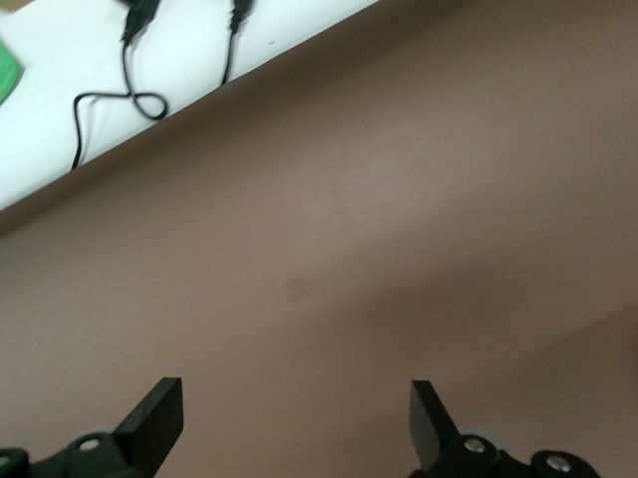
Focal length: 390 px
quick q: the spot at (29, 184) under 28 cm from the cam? no
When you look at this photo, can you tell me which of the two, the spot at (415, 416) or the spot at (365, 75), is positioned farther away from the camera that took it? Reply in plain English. Ranking the spot at (415, 416) and the spot at (365, 75) by depth, the farther comes out as the spot at (365, 75).
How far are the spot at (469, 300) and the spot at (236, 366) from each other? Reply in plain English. The spot at (469, 300) and the spot at (236, 366) sit about 30.7 cm from each other.
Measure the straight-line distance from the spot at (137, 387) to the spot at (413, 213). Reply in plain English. The Euclidean distance from the spot at (137, 387) to the spot at (413, 213) measures 44.7 cm.
